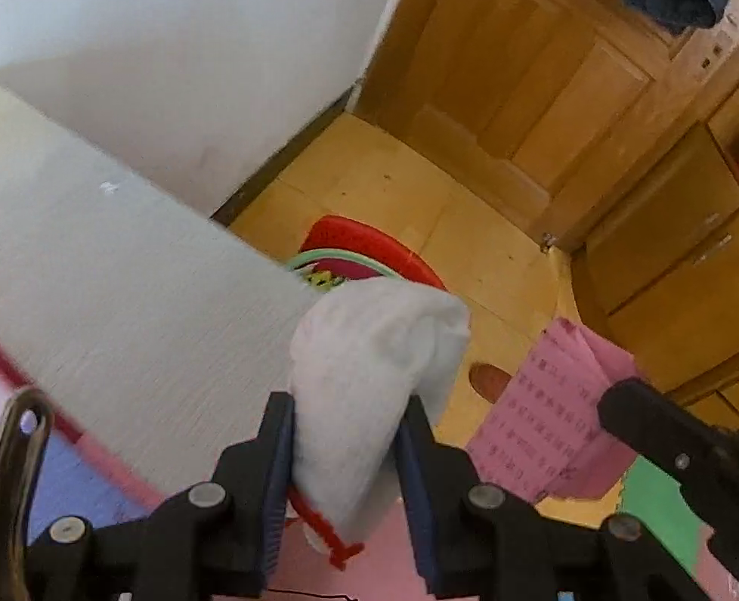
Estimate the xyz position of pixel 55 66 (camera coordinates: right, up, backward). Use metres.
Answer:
(-0.336, 0.250, -0.371)

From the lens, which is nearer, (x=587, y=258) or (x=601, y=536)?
(x=601, y=536)

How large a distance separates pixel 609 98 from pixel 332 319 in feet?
4.712

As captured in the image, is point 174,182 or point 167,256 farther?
point 174,182

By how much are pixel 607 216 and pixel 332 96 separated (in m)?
1.036

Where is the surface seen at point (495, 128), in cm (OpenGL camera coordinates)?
(43.3, 57.9, -146.8)

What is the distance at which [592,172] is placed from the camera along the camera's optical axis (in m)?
1.391

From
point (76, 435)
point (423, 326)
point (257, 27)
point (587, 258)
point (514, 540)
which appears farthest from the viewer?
point (587, 258)

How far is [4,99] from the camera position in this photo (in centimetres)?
26.9

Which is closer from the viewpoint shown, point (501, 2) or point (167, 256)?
point (167, 256)

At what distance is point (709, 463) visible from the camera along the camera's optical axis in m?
0.141

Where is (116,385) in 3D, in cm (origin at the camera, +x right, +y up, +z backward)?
(-12.9, -4.5, -21.2)

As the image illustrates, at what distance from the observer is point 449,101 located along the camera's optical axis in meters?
1.483

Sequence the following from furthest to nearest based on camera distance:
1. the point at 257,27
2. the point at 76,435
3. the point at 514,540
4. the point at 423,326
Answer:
the point at 257,27 > the point at 76,435 > the point at 423,326 > the point at 514,540

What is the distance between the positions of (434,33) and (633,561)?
1.571m

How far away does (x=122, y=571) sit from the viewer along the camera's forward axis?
2.38 inches

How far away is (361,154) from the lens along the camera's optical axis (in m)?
1.580

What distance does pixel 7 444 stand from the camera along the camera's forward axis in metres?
0.065

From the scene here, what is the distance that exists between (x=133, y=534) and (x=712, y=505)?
0.647 feet

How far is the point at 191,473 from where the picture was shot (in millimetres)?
204

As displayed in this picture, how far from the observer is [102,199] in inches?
10.23

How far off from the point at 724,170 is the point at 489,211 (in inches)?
35.23

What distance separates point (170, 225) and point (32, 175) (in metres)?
0.111
